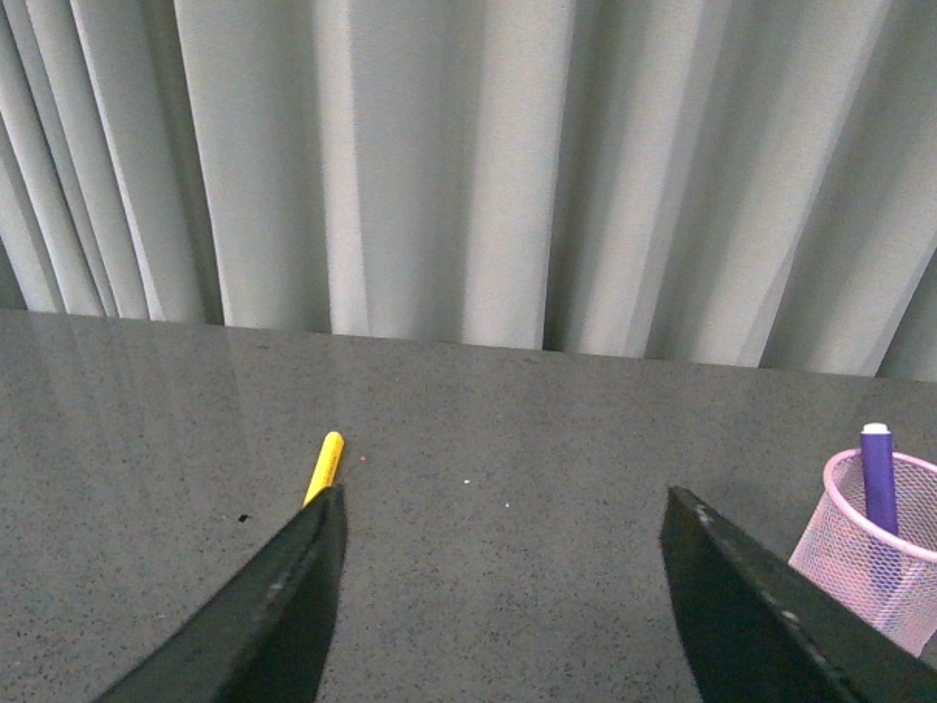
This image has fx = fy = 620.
[request] How far ahead of your fingertips is the purple pen, counting only the way the gripper faces? Reply in plain English.
[reply] The purple pen: 8.7 inches.
[request] Which side of the fingers is the purple pen on, and how far over? Reply in plain English.
[reply] Should be 9.8 inches to the right.
